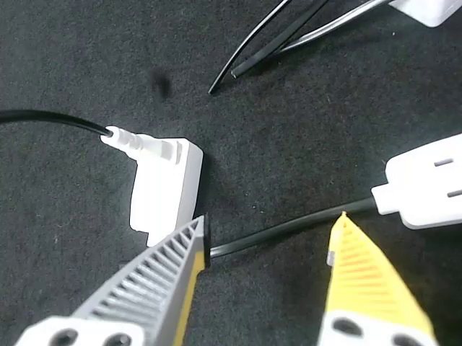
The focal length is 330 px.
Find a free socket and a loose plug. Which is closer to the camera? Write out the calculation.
Free socket: at (429, 189), depth ≈ 11.9 cm
Loose plug: at (162, 190), depth ≈ 16.1 cm
Compare the depths: 11.9 < 16.1
Closer: free socket
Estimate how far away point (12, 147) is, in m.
0.240
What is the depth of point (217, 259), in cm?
16.0
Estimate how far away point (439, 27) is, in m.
0.152
